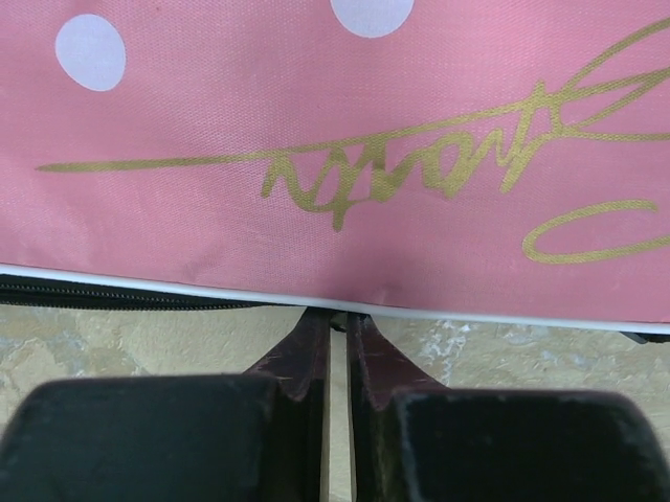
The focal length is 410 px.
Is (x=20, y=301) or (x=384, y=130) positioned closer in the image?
(x=384, y=130)

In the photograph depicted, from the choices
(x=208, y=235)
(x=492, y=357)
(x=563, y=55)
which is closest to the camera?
(x=563, y=55)

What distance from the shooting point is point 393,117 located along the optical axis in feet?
0.34

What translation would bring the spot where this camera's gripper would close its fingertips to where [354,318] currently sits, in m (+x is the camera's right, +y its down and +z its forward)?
(0.005, 0.000, -0.029)

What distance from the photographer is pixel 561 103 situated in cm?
10.0

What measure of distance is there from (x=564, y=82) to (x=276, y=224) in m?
0.08

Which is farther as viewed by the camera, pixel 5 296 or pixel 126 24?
pixel 5 296

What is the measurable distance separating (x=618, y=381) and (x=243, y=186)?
16.2cm

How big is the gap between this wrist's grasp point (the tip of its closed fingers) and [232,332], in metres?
0.04

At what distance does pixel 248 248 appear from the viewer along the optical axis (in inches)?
4.67

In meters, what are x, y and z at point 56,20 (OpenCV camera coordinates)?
(-0.069, -0.057, 0.098)

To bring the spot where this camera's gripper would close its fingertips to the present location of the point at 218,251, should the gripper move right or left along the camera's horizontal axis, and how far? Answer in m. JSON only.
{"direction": "left", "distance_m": 0.035}

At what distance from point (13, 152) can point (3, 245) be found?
0.03 metres

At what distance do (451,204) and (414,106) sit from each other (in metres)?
0.03

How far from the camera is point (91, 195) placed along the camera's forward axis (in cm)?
11.4

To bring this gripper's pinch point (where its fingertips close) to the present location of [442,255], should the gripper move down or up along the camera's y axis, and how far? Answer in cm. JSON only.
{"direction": "up", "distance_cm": 1.8}

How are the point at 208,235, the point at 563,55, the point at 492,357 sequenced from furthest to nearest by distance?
the point at 492,357, the point at 208,235, the point at 563,55

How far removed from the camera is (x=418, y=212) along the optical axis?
113mm

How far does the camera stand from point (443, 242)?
117 millimetres

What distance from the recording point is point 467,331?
154 mm

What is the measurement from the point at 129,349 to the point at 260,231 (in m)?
0.09

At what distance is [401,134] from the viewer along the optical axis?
0.10 metres

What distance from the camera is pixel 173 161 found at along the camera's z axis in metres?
0.11

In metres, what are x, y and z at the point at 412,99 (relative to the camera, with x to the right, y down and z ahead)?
(0.017, -0.039, 0.101)

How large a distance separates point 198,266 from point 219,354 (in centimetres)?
5.1

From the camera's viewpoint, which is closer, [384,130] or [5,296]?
[384,130]

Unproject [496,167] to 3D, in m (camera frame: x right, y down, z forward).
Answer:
(0.040, -0.024, 0.108)
